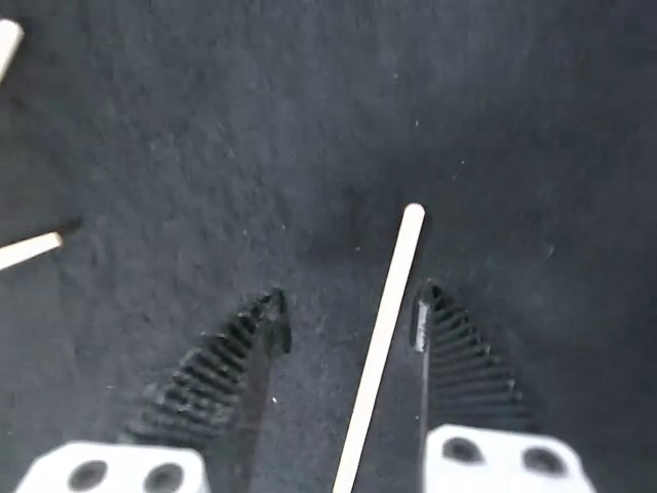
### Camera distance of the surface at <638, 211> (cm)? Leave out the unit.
14.1

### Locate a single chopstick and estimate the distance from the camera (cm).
<385, 329>, 15.0cm

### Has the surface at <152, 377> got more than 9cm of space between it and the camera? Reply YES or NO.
YES

